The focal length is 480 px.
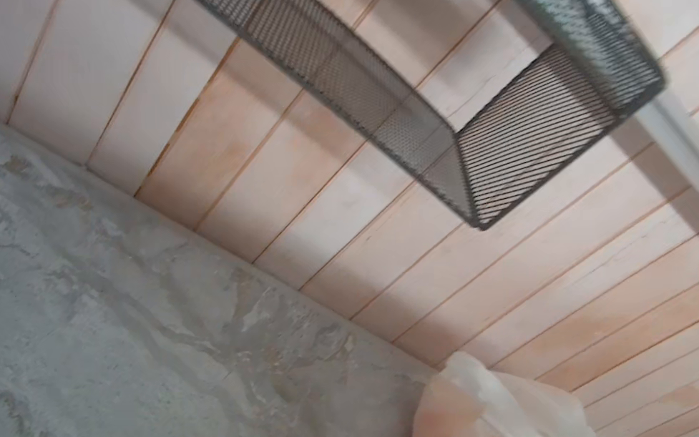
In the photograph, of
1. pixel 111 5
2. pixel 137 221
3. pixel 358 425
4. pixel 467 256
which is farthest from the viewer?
pixel 467 256

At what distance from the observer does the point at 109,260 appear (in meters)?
0.410

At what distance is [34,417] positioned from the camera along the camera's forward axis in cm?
32.4

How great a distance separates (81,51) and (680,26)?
1.528ft

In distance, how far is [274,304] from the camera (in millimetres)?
496

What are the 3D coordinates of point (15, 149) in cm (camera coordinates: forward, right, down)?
(40.7, -27.1, -5.3)

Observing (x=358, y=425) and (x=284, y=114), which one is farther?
(x=358, y=425)

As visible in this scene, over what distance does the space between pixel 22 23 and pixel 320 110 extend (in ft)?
0.733

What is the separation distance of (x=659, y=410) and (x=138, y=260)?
2.441 feet

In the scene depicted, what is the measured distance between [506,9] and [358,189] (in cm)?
19.6

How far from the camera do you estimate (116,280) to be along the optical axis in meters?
0.405

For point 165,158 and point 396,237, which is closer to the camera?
point 165,158

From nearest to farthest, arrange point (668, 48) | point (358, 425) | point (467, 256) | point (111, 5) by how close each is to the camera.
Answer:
1. point (111, 5)
2. point (668, 48)
3. point (358, 425)
4. point (467, 256)

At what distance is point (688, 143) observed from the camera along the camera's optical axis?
15.07 inches

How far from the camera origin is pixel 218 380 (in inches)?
16.37

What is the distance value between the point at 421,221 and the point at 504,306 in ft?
0.580

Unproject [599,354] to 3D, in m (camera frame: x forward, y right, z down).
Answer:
(0.634, 0.338, 0.171)

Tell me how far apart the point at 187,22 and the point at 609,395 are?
0.707m

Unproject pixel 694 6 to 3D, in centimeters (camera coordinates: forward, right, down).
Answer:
(35.2, 26.7, -15.3)

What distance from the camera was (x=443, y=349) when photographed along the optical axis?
2.072ft

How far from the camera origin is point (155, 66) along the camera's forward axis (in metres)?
0.378

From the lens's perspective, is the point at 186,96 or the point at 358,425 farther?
the point at 358,425

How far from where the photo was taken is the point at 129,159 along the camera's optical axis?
1.415ft
